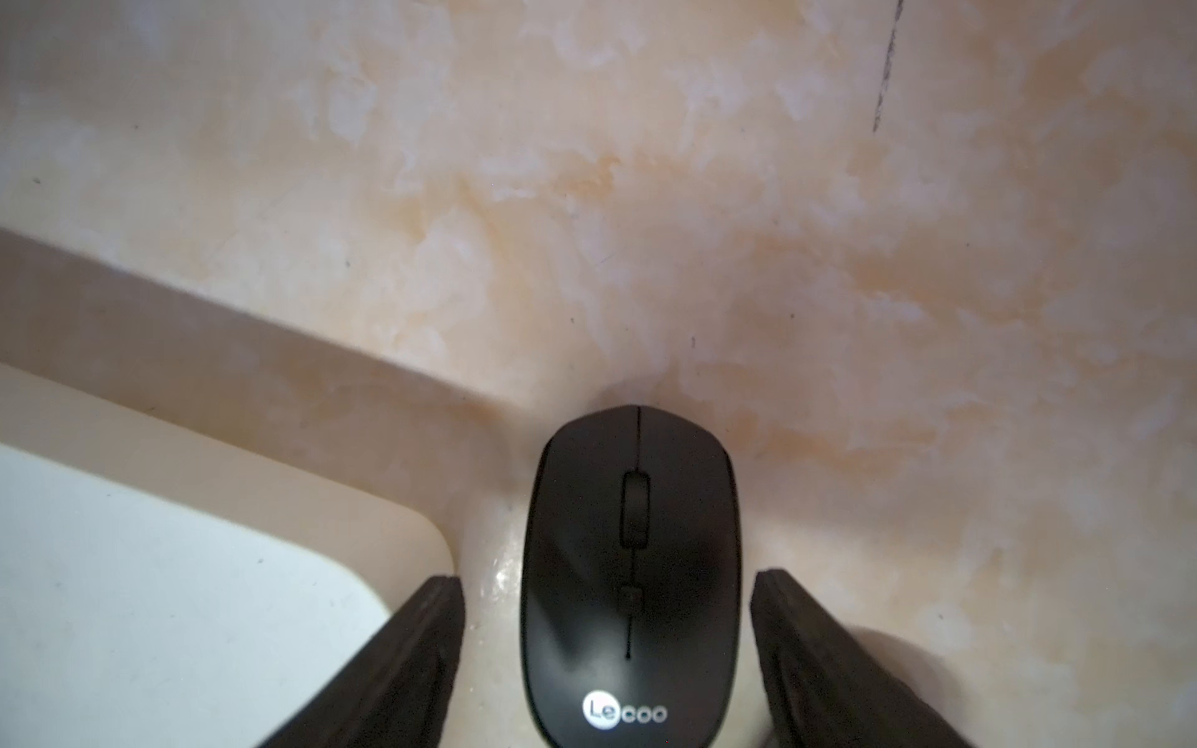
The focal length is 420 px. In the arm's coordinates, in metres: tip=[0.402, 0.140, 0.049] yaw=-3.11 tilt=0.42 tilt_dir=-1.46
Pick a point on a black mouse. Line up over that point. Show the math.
Black mouse: pixel (629, 593)
Spot straight below the gripper: (603, 607)
Gap right in the image ≈ 0.006 m
Gap up in the image ≈ 0.002 m
Image right, in the arm's axes = (cos(yaw), sin(yaw)) = (cos(-3.11), sin(-3.11)) = (-1.000, -0.032)
Image up, in the arm's axes = (-sin(yaw), cos(yaw)) = (0.032, -1.000)
Move = gap right × image right + gap up × image up = 0.006 × (-1.000, -0.032) + 0.002 × (0.032, -1.000) = (-0.006, -0.002) m
New position = tip + move = (0.402, 0.140) + (-0.006, -0.002) = (0.396, 0.138) m
Distance to move = √((-0.006)² + (-0.002)²) = 0.006 m
Lined up already (within 0.02 m)? 0.006 < 0.02, so yes
